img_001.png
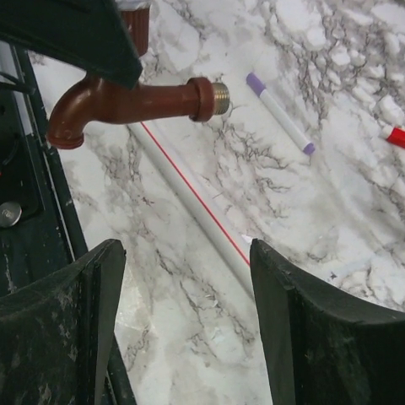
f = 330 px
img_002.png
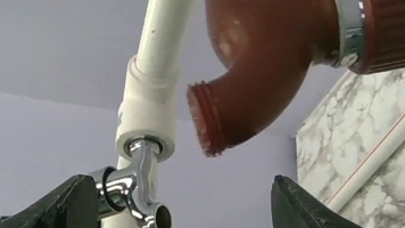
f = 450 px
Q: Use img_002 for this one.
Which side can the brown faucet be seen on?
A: right
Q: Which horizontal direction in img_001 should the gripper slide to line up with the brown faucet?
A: left
